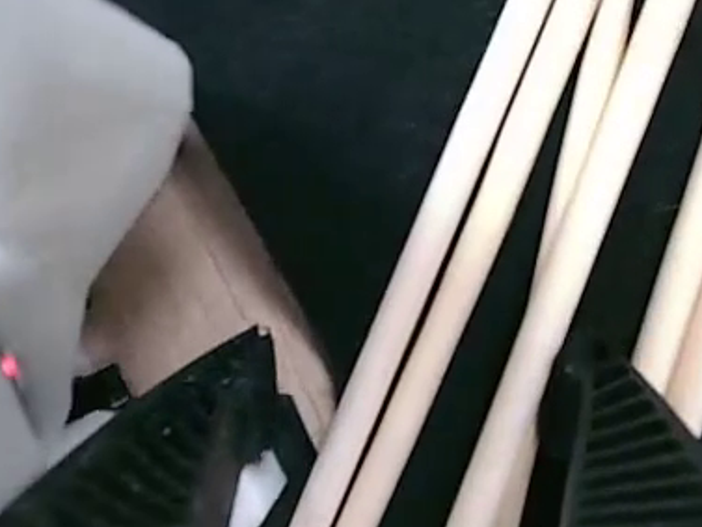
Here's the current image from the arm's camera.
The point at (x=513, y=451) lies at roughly 12.5 cm from the camera.
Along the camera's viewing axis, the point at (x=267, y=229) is 13.3 cm out.
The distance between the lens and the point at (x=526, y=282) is 12.7 cm.
